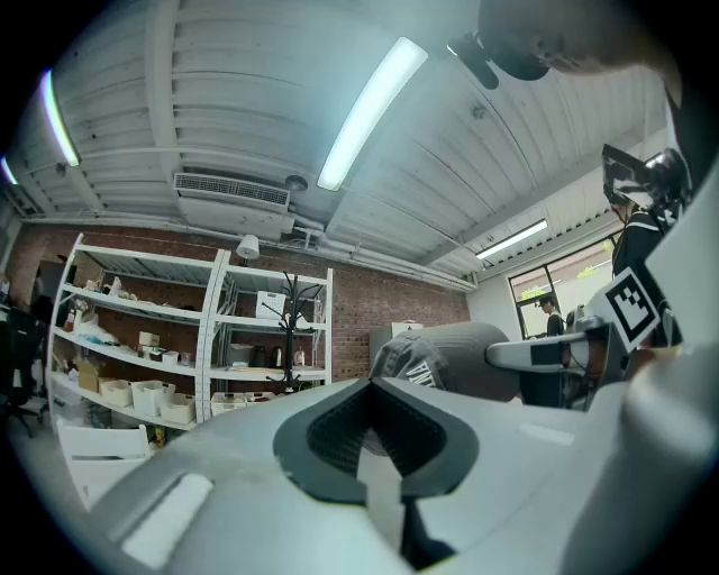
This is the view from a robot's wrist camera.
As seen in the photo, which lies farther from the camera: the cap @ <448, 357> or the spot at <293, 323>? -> spot at <293, 323>
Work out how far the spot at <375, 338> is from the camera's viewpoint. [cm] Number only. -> 208.4
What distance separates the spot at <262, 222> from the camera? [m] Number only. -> 1.641
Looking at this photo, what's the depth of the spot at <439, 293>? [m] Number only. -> 3.366
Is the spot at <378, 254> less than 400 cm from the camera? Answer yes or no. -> yes
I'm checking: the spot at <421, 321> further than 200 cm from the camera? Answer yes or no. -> yes
